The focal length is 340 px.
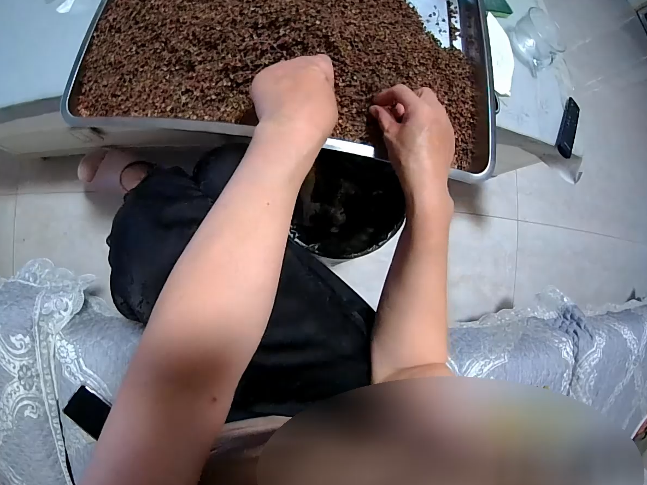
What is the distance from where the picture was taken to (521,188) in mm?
978

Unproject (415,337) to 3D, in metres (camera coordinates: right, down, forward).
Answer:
(0.103, 0.103, 0.352)

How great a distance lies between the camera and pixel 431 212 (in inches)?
13.02

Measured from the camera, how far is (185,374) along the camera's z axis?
0.208 metres

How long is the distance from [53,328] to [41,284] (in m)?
0.099

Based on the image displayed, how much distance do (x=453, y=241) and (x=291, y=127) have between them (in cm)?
81.6

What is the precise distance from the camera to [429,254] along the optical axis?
13.47 inches

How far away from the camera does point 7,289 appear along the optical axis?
1.317ft

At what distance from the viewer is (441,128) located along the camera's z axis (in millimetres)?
337

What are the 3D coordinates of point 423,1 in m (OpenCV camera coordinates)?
(0.178, -0.396, 0.434)

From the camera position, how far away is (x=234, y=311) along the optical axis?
0.230 metres

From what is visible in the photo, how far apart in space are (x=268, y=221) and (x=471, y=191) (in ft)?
2.703

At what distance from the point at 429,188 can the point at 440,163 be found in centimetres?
3.3

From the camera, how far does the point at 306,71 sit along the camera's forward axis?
0.289 m

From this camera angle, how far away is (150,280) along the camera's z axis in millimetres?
261

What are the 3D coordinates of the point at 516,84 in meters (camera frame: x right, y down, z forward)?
(0.361, -0.286, 0.495)
